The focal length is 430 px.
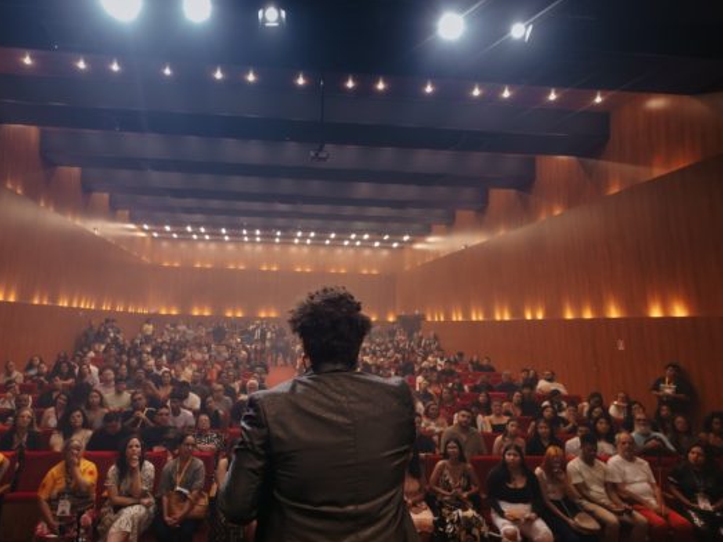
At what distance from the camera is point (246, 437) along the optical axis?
1075 mm

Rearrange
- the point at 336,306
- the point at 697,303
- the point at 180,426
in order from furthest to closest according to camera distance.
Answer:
the point at 697,303 → the point at 180,426 → the point at 336,306

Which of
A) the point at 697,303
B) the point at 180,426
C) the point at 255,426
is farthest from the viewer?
the point at 697,303

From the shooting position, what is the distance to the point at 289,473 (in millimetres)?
1069

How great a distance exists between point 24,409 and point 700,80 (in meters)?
10.2

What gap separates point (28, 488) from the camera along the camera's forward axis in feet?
12.5

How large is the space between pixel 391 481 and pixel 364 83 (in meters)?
7.74

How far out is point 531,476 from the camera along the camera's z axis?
4.02m

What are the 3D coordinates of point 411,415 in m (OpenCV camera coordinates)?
(0.14, 0.41, 1.23)

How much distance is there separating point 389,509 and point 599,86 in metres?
7.54

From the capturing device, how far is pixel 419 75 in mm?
6074

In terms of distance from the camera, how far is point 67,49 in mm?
5483

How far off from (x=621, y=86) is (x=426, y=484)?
6459 mm

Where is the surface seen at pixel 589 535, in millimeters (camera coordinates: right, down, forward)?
(1900, 2239, 3757)

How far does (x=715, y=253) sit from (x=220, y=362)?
35.5 feet

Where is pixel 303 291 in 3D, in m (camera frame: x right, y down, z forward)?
(-3.33, 1.15, 23.82)

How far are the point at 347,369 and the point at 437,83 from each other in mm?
7725

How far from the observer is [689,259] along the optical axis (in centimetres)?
714

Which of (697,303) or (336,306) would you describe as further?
(697,303)

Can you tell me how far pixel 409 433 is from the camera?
124 cm

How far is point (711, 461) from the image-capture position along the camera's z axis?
4.26 meters

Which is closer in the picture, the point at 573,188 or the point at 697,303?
the point at 697,303

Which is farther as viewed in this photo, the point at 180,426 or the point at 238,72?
the point at 238,72
